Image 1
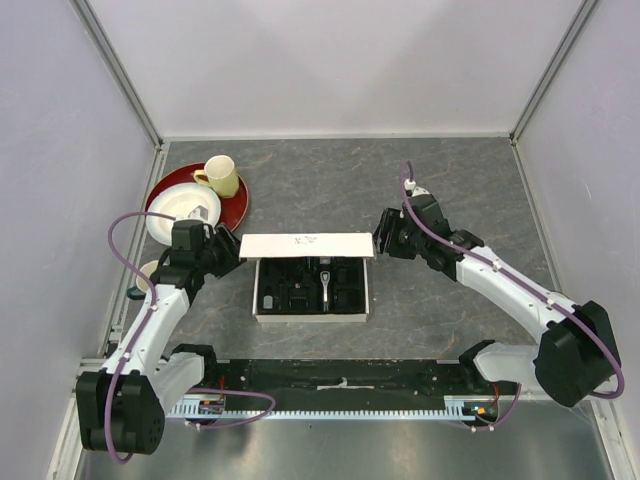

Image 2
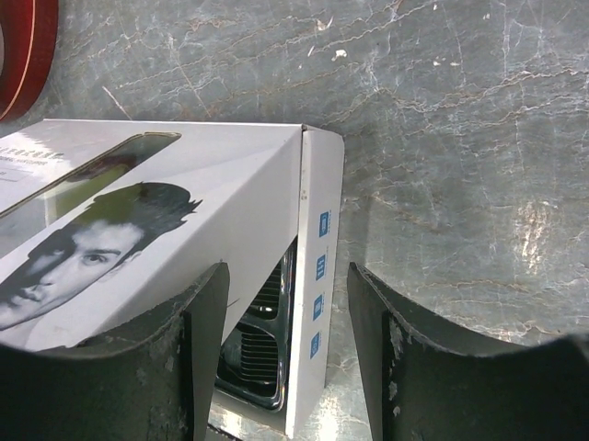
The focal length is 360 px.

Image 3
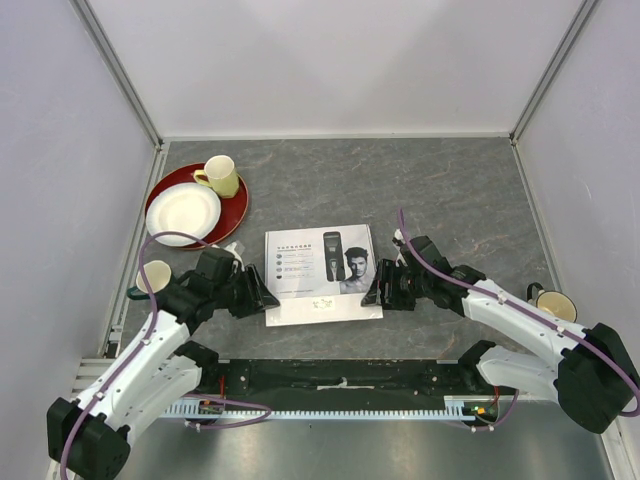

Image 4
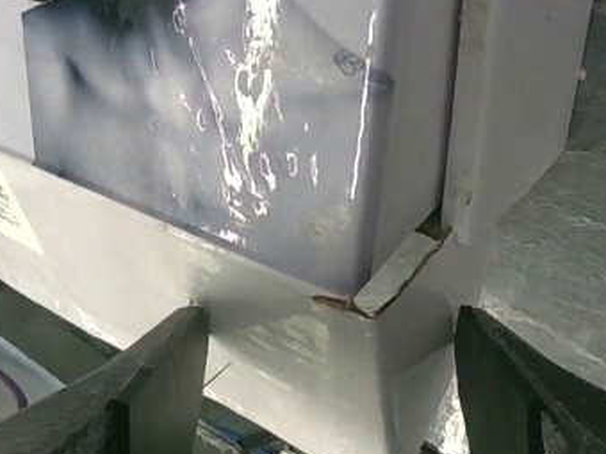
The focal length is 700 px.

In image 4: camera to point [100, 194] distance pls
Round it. 15 cm
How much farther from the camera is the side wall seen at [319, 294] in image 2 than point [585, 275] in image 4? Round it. 7 cm
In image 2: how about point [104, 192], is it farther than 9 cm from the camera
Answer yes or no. Yes
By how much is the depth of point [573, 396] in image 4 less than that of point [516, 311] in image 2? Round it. 13 cm
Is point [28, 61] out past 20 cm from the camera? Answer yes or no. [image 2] Yes
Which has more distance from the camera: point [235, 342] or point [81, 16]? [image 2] Point [81, 16]
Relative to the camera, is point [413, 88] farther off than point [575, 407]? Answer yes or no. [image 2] Yes
